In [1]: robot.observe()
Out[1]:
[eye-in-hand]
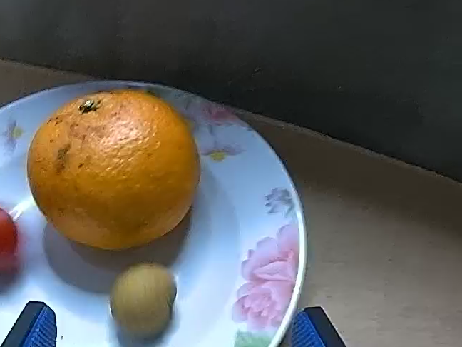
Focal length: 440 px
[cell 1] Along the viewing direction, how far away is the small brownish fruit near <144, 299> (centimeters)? Approx. 15.9 centimetres
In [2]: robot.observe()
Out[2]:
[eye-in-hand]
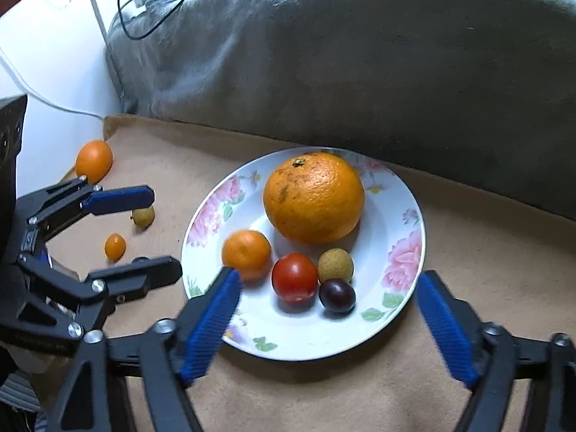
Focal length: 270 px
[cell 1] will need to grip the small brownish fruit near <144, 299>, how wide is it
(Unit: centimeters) Approx. 2.3 centimetres
